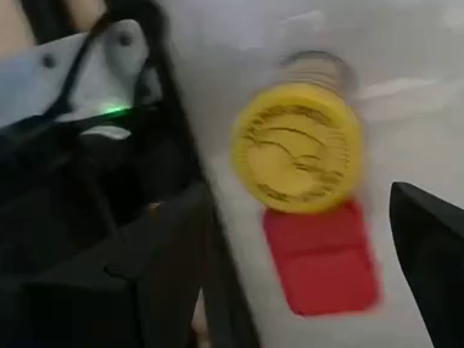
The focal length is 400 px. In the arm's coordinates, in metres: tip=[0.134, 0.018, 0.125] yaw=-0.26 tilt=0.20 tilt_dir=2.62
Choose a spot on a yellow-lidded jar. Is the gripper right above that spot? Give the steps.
Yellow-lidded jar: at (297, 135)
Where the gripper would land: (319, 145)
Offset right in the image ≈ -0.009 m
Offset up in the image ≈ 0.004 m
Image right, in the arm's axes = (cos(yaw), sin(yaw)) = (cos(-0.26), sin(-0.26)) = (0.966, -0.257)
Image up, in the arm's axes = (-sin(yaw), cos(yaw)) = (0.257, 0.966)
Move = offset right × image right + offset up × image up = -0.009 × (0.966, -0.257) + 0.004 × (0.257, 0.966) = (-0.008, 0.006) m
New position = tip + move = (0.134, 0.018) + (-0.008, 0.006) = (0.126, 0.024) m
Length of the move = √((-0.008)² + 0.006²) = 0.010 m
Lined up (within 0.02 m)? 0.010 < 0.02, so yes
